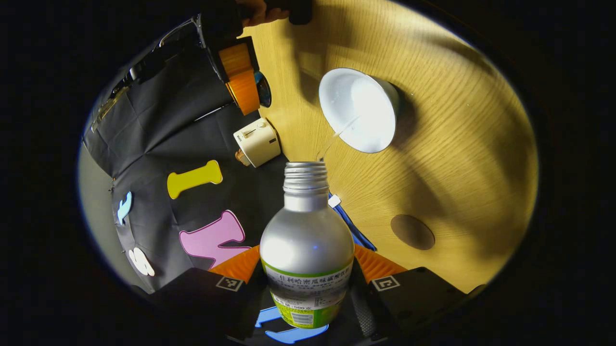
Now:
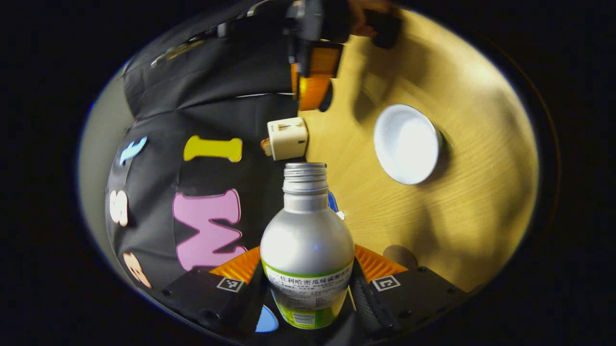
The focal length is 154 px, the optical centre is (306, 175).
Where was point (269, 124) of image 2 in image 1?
[235, 135]
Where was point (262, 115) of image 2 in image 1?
[227, 128]
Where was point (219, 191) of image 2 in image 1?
[215, 216]
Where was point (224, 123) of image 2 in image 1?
[194, 149]
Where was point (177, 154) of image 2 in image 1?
[163, 196]
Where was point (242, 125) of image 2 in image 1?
[211, 145]
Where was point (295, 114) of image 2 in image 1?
[258, 116]
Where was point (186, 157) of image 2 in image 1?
[172, 196]
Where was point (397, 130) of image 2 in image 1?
[347, 98]
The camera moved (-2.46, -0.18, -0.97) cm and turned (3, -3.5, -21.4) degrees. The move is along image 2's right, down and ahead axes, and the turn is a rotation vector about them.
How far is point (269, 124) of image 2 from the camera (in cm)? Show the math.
Match in image 1: (235, 135)
Lens distortion: too large to triangulate
Depth ≈ 62.3 cm
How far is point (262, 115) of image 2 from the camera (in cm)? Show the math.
Match in image 1: (227, 128)
Lens distortion: too large to triangulate
Depth ≈ 83.7 cm
